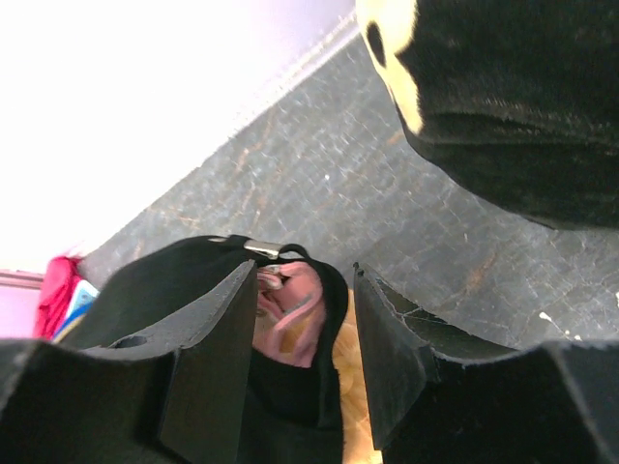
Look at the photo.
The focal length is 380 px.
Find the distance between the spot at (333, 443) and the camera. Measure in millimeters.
173 millimeters
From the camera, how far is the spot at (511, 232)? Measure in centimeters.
30.6 centimeters
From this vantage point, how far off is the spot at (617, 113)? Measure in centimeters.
14.2 centimeters
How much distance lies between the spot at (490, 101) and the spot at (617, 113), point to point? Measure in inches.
1.8 inches
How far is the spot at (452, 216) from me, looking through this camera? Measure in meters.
0.339 meters
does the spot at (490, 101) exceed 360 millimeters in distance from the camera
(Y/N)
N
